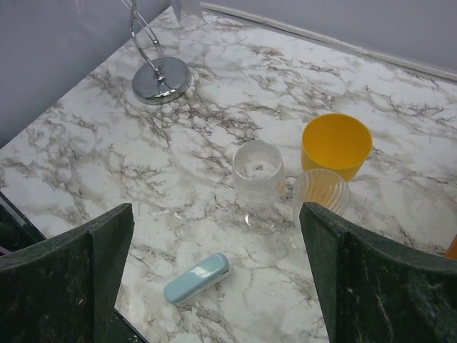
Vertical direction in the photo, the yellow cup at <337, 142> to the blue case at <215, 268>: down.
Looking at the gripper, you'd find the yellow cup at <337, 142> off to the right in this shot.
In the image, the sideways direction away from the blue case at <215, 268> for the gripper is right.
